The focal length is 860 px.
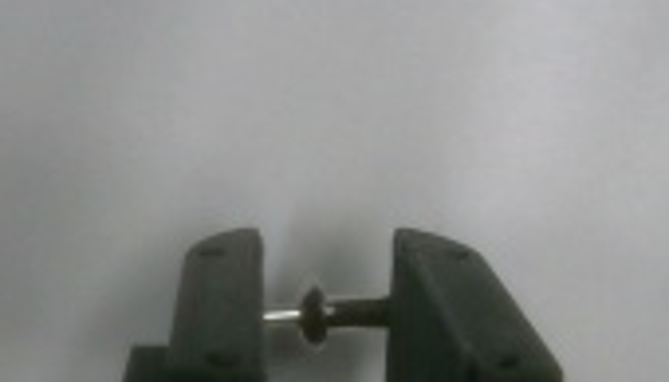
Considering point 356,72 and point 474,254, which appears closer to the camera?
point 474,254

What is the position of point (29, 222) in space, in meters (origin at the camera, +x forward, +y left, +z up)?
(0.111, 0.041, -0.004)

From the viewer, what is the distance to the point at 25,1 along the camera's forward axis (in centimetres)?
11.0

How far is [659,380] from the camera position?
4.80 inches

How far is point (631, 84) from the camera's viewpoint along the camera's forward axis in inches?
4.74

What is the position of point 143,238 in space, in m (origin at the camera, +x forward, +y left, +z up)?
(0.113, 0.026, -0.006)

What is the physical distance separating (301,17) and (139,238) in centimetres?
3.6

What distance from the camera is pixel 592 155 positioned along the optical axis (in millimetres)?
120

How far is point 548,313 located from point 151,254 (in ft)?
0.180

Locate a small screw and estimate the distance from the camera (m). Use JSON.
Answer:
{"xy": [312, 317], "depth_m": 0.099}

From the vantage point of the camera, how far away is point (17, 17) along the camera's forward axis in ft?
0.361

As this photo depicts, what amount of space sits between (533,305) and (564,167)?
0.063 feet

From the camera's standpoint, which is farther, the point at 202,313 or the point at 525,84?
the point at 525,84

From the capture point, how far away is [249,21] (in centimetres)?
11.4

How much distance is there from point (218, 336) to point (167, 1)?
5.4cm

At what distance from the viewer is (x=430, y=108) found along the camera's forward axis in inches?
4.61

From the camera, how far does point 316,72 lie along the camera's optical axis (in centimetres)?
11.5
